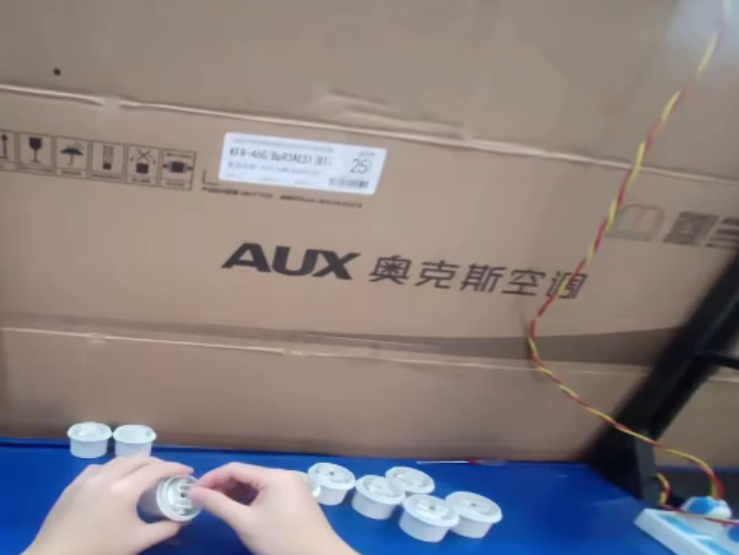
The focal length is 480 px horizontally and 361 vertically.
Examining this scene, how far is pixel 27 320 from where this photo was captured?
0.419m

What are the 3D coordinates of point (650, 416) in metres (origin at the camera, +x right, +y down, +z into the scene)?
(0.345, 0.247, 0.745)

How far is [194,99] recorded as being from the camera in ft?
1.405

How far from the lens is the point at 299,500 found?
32.1 centimetres

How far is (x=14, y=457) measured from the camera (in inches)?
15.63

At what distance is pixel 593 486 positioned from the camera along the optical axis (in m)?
0.717

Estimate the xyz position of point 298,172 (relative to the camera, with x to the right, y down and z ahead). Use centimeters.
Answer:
(-6.7, -12.2, 47.6)

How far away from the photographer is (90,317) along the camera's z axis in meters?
0.438

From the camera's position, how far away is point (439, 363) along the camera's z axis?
59.3 cm

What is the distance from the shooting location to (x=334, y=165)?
487 mm

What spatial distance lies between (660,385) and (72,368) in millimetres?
717

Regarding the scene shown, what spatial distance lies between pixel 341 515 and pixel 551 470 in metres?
0.332

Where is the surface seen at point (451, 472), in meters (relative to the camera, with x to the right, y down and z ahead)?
(0.110, 0.331, 0.640)

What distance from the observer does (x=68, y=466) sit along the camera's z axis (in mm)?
418

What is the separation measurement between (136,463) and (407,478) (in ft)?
0.999

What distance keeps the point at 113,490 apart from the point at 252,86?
43.7 cm
